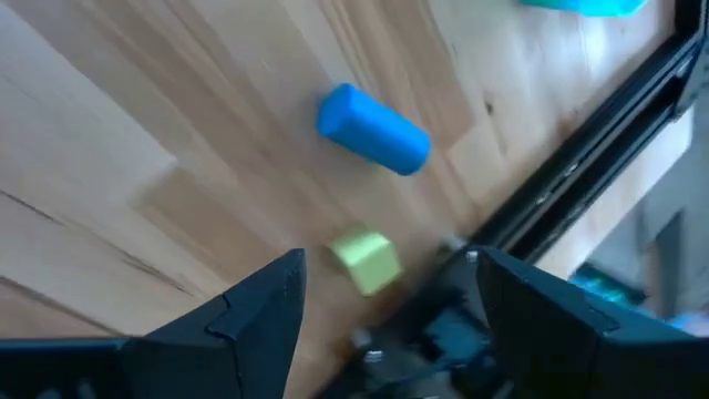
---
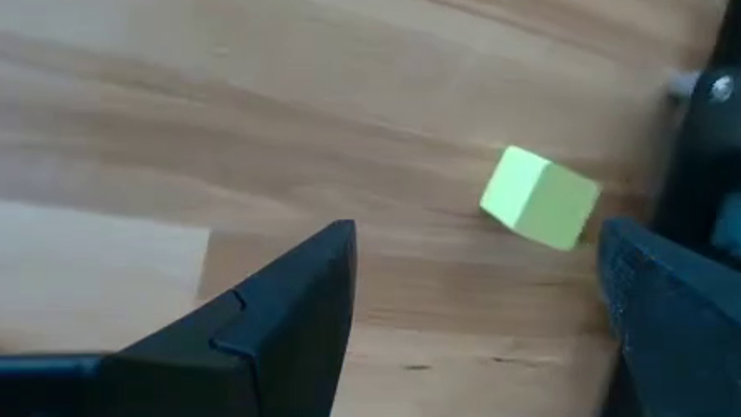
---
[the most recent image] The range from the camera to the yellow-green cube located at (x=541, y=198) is 21 centimetres.
